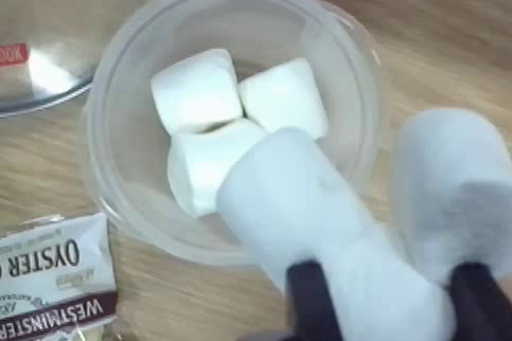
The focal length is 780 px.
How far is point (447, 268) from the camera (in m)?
0.169
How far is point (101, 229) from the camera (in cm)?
30.2
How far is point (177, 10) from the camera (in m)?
0.234
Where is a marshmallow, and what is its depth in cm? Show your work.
Position in the image: (195, 91)
Endpoints: (155, 108), (236, 79)
Span in the image = √((236 − 155)² + (108 − 79)²) = 86 px
True span ≈ 2.7 cm
Distance = focal length × true span / span in the image = 780 × 2.7 / 86 = 24.5 cm
